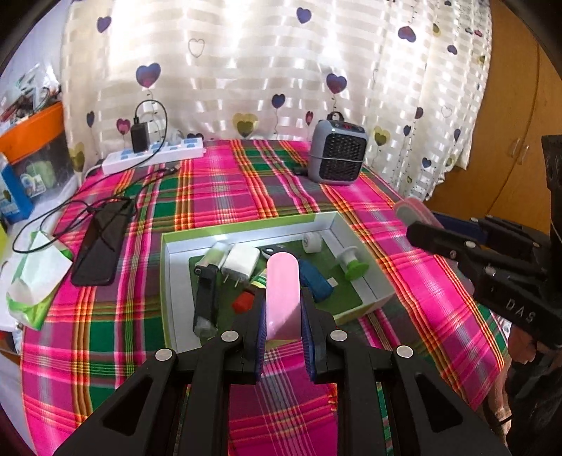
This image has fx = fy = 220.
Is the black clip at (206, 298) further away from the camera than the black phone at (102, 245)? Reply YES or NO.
NO

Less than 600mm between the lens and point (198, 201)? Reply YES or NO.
YES

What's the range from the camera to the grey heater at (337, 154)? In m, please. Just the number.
0.374

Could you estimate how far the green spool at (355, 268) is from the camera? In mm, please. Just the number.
243

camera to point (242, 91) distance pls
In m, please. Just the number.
0.450

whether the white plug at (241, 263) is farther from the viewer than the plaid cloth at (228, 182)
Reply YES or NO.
NO

